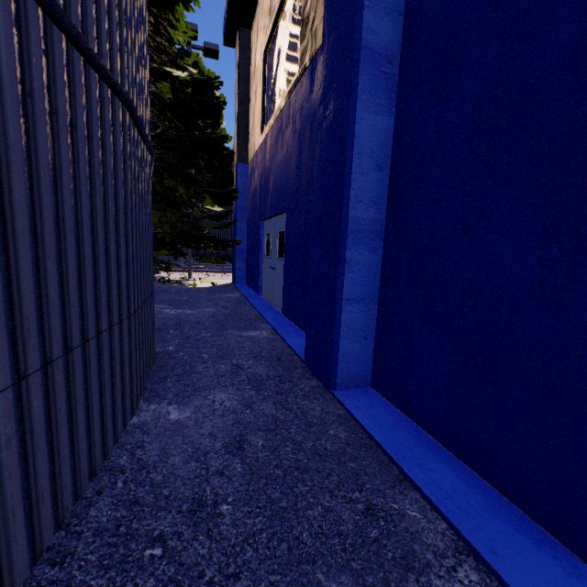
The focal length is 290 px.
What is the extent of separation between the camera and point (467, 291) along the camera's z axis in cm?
225

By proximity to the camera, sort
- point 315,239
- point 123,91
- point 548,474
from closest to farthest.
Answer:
1. point 548,474
2. point 123,91
3. point 315,239

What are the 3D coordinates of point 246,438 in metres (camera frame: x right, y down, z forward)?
(-0.41, 1.25, 2.53)

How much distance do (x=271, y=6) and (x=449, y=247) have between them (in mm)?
10019

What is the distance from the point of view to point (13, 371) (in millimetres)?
1305

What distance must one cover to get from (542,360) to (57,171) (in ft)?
9.70

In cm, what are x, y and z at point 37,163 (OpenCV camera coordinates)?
(-124, -63, 142)

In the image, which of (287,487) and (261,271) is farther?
(261,271)

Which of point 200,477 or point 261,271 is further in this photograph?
point 261,271

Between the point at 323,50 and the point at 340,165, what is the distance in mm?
1674

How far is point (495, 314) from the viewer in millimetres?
2031

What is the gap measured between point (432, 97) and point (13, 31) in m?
2.83

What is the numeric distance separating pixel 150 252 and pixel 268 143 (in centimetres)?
640

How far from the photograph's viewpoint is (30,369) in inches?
55.6

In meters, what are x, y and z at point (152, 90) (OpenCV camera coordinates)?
(-3.94, -5.69, 8.22)

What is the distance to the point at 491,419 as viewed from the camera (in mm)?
2062

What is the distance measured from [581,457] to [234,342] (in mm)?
4342

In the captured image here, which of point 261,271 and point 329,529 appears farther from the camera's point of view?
point 261,271

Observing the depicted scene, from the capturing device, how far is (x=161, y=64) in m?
9.92

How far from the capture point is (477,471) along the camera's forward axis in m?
2.16

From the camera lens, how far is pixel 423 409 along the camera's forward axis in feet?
8.82

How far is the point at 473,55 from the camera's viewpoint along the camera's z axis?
2195mm

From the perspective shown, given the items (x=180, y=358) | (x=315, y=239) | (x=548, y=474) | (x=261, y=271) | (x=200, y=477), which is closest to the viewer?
(x=548, y=474)
